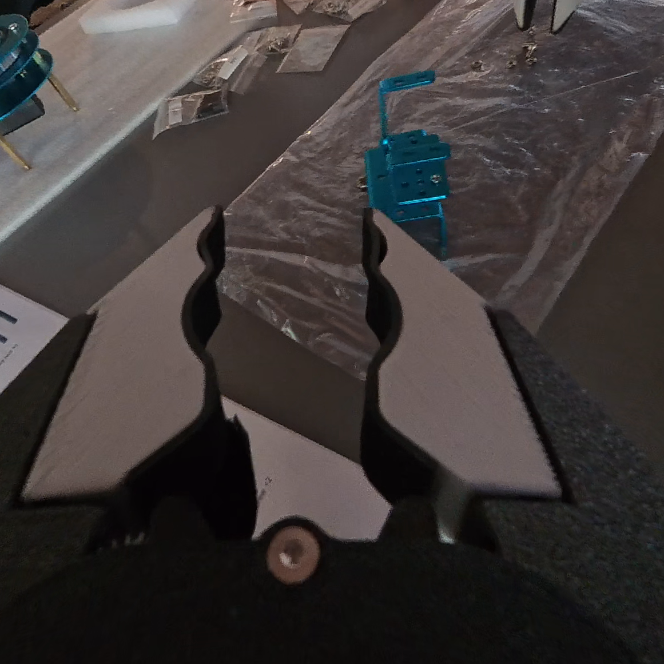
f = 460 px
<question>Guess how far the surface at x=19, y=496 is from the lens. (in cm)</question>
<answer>6.3</answer>
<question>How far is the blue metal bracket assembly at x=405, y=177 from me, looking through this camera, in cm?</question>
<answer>20.2</answer>
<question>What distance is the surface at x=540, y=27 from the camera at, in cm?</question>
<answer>27.7</answer>
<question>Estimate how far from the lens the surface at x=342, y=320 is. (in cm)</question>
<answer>21.3</answer>
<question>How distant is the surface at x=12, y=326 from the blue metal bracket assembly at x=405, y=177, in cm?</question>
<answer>23.3</answer>
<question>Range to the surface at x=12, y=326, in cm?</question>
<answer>25.5</answer>
